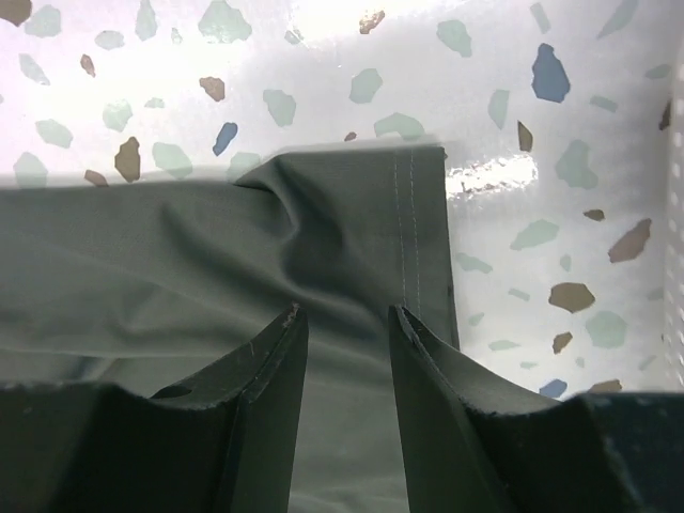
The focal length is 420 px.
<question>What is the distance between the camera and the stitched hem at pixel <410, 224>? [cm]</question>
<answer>18.4</answer>
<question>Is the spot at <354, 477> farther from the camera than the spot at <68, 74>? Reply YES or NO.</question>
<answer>YES</answer>
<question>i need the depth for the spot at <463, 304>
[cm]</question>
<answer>20.3</answer>
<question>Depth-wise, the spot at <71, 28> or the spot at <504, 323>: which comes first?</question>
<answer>spot at <71, 28></answer>
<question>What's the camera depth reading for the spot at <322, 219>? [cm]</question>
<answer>18.5</answer>
